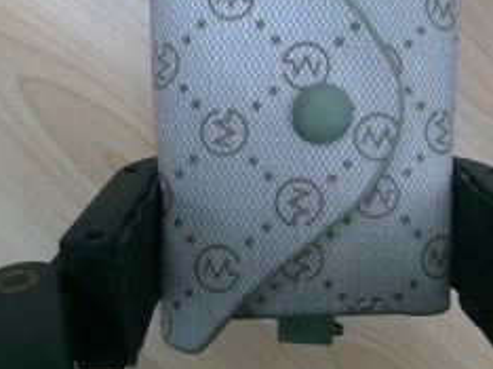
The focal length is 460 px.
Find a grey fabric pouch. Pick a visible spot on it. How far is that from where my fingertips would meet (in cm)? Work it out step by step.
Where the fingertips would meet: at (303, 184), depth ≈ 11.2 cm
Grey fabric pouch: at (306, 117), depth ≈ 8.1 cm
Ahead = object depth − fingertip depth = 8.1 − 11.2 = -3.1 cm
Right of the fingertips ≈ -0.2 cm
Down from the fingertips ≈ -1.4 cm
Total distance = √(ahead² + right² + down²) = √((-3.1)² + (-0.2)² + (-1.4)²) = 3.4 cm
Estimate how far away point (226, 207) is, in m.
0.08
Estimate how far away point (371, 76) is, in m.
0.08
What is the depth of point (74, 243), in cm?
6.6
